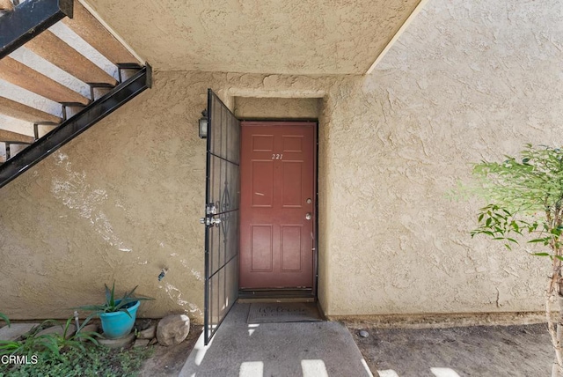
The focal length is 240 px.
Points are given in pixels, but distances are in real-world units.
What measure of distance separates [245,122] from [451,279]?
133 inches

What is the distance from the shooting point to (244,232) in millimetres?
3621

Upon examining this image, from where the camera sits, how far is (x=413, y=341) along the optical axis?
2.72 meters

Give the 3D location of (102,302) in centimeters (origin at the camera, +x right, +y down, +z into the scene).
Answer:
(-211, 134, 287)

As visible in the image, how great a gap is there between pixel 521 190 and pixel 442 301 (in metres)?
2.11

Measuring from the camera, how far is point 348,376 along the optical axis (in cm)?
211

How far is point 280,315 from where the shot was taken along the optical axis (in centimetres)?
308

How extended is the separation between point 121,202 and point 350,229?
8.95 ft

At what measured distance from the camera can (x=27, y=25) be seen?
1.69 meters

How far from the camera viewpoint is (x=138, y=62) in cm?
271

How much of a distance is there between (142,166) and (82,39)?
1308 millimetres

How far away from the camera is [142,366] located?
232cm

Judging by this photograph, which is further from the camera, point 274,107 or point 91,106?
point 274,107

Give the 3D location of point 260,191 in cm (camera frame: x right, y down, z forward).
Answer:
(-31, 5, 364)

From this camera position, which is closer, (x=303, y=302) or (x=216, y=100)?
(x=216, y=100)

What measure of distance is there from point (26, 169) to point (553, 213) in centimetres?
441

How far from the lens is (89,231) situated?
2.85 meters

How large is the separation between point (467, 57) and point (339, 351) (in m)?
3.67

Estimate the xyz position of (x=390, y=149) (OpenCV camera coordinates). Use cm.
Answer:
(131, -47, 294)

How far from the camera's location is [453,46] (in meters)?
2.96

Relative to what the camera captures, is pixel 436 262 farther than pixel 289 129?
No
